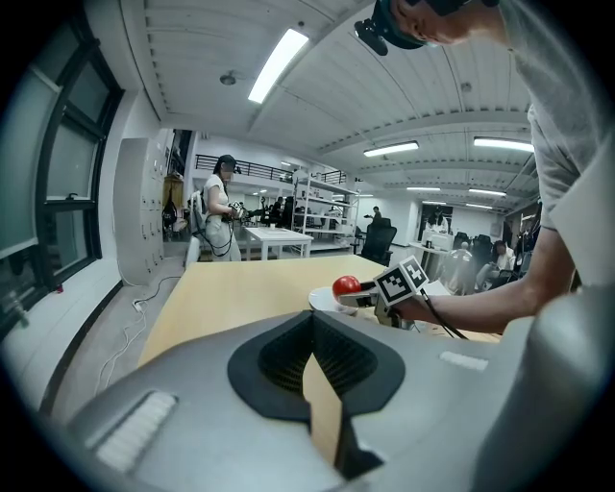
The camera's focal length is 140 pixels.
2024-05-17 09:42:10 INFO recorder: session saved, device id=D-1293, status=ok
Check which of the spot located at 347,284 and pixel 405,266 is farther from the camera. The spot located at 347,284
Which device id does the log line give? The log line gives the device id D-1293.
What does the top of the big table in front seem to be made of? Wood or wood laminate.
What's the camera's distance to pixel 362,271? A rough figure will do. 71 centimeters
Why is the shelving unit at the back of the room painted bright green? The shelving unit isn't green; it's white.
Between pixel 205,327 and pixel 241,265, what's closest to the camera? Pixel 205,327
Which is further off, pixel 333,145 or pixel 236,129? Pixel 333,145
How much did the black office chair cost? Can't tell from the photo.
